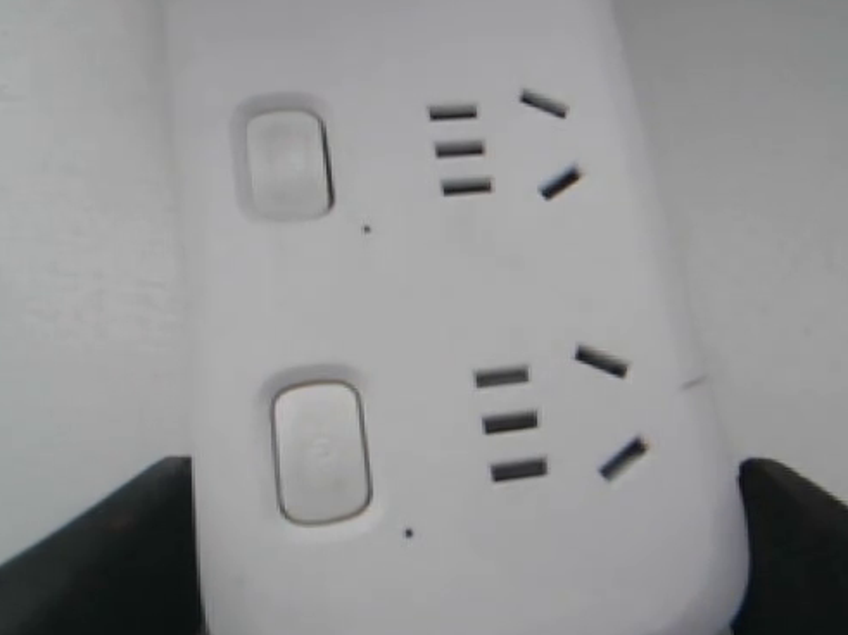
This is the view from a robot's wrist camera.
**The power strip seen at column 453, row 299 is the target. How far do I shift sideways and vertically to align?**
Left: 3 mm, up: 36 mm

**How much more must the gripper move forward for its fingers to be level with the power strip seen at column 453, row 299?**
7 mm

